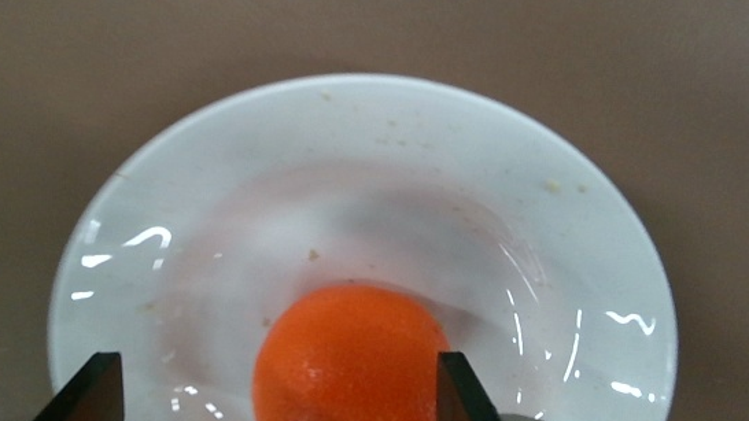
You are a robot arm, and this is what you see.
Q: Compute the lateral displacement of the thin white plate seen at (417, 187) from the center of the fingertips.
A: Just about 47 mm to the right.
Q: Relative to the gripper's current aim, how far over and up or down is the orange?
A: Adjust 20 mm to the right and 1 mm down.
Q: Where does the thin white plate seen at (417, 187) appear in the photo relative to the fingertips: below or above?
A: The thin white plate seen at (417, 187) appears above the fingertips in the photo.
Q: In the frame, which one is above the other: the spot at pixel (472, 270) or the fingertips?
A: The spot at pixel (472, 270) appears above the fingertips in the frame.
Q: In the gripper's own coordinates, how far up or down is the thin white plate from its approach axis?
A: Target offset 51 mm up.
